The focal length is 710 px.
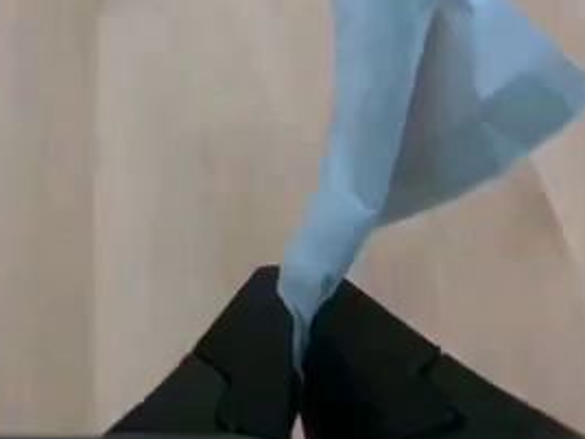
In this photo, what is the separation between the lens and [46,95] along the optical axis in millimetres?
342

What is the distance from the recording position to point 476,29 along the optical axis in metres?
0.096

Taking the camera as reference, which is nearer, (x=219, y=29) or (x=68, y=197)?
(x=68, y=197)

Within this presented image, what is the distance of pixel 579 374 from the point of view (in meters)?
0.262

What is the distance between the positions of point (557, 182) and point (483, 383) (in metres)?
0.248

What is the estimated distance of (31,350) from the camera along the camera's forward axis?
0.909ft

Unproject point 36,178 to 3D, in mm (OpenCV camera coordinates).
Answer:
(-120, -19, 318)

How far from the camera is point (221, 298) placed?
0.931 ft

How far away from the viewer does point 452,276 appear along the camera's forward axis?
283 millimetres

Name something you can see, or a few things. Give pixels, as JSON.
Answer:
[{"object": "white packet", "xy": [422, 101]}]

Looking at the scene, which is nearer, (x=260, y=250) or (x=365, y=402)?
(x=365, y=402)

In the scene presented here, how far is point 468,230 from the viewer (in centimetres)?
29.2

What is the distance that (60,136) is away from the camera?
32.9 cm

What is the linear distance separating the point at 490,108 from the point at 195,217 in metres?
0.215

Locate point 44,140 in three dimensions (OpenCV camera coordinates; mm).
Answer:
(-120, -38, 328)

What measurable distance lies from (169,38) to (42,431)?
199mm

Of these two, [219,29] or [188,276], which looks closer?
[188,276]
